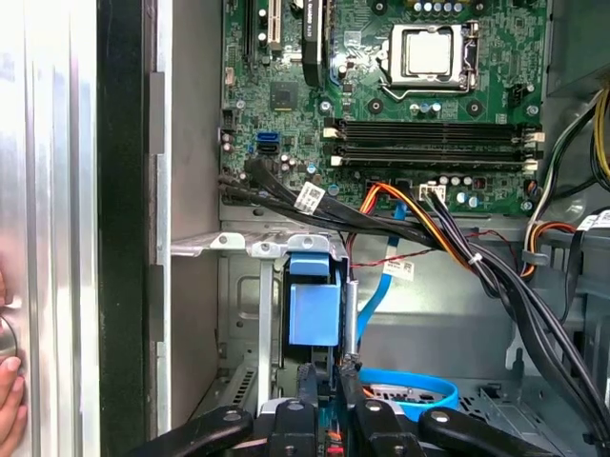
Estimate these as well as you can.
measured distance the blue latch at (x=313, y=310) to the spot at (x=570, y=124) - 26.8 centimeters
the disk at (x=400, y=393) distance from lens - 29.4 centimeters
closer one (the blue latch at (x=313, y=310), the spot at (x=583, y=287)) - The blue latch at (x=313, y=310)
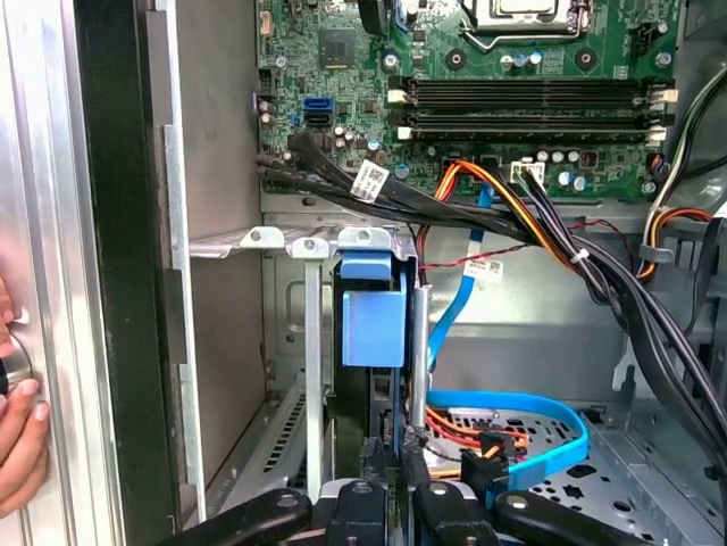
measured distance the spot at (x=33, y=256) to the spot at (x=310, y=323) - 28.5 centimeters
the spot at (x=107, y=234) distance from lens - 13.6 centimeters
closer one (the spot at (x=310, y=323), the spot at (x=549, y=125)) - The spot at (x=310, y=323)
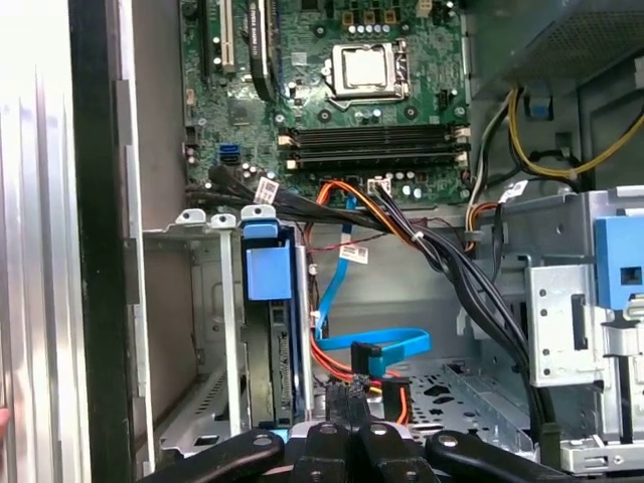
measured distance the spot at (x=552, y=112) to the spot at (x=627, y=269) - 22.1 centimeters
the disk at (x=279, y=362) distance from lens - 20.8 centimeters
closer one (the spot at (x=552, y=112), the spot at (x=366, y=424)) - The spot at (x=366, y=424)
